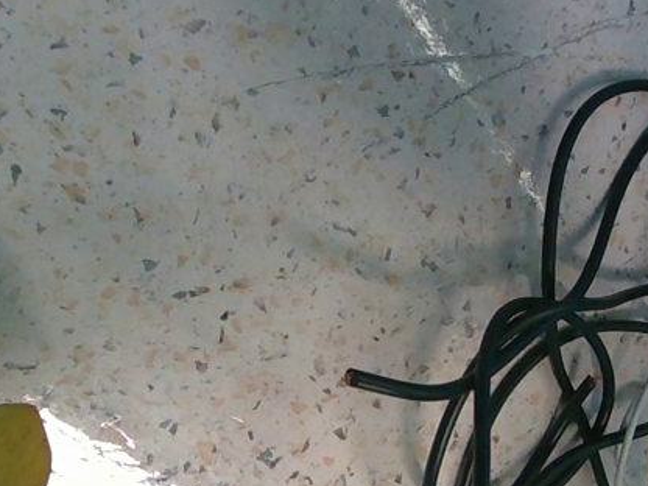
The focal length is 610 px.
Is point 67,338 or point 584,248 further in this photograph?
point 584,248

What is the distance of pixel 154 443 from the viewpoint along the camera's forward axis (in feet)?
0.41

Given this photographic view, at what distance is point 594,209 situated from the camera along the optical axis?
0.521 feet

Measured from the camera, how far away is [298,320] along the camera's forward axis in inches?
5.17

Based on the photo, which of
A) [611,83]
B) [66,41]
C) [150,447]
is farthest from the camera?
[611,83]

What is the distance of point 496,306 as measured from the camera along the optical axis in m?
0.15

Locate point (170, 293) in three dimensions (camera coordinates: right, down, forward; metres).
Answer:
(-0.030, 0.010, 0.119)

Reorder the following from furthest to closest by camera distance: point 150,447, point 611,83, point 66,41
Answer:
point 611,83
point 150,447
point 66,41

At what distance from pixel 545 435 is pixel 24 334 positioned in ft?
0.44

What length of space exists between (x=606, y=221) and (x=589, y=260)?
1.1 centimetres

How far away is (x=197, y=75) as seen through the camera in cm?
11.2

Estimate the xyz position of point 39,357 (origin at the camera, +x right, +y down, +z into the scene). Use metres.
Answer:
(-0.052, 0.021, 0.112)

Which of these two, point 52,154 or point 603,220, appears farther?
point 603,220

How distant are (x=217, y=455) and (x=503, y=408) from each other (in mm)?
77

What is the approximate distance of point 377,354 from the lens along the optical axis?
14.1 cm

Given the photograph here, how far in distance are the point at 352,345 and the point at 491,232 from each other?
0.143 feet

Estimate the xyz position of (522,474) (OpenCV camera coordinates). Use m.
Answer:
(0.055, 0.064, 0.168)

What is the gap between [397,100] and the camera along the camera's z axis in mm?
129

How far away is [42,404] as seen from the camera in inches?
4.49

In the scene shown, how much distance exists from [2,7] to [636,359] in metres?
0.18

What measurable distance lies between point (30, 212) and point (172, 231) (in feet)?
0.08

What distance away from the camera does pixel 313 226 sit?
12.8 centimetres
